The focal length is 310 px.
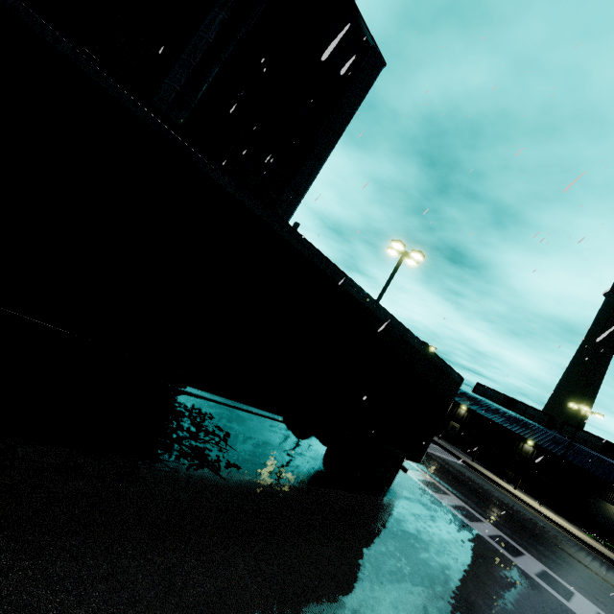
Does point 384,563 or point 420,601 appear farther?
point 384,563

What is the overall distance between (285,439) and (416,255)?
1348 cm

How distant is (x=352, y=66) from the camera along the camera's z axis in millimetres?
13336

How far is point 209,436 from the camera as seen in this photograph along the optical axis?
610 centimetres

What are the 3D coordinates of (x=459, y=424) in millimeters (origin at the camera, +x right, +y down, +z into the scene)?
(23945, 18507, 48344)

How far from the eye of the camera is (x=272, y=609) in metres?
3.26

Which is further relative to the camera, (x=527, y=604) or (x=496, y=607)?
(x=527, y=604)

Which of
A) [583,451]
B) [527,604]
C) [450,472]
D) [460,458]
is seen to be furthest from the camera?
[583,451]

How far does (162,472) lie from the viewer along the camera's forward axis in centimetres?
432

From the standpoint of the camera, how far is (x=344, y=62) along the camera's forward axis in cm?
1308

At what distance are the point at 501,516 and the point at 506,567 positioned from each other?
802cm

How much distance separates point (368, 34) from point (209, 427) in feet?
53.8

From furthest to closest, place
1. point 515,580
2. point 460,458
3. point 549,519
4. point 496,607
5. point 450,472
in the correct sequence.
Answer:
point 460,458
point 549,519
point 450,472
point 515,580
point 496,607

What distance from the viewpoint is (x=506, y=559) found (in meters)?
9.12

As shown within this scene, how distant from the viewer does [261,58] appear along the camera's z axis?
11.1m

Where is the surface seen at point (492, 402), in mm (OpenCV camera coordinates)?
(29705, 15275, 49125)

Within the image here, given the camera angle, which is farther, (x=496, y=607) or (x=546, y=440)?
(x=546, y=440)

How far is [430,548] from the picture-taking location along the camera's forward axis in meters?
6.91

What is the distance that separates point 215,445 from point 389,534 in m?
4.08

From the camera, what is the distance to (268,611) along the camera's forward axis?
3203mm

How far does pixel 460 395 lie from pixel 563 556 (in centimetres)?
3528

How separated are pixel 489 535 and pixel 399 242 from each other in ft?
44.5

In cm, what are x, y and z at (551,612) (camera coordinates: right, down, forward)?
(580, 726, 729)
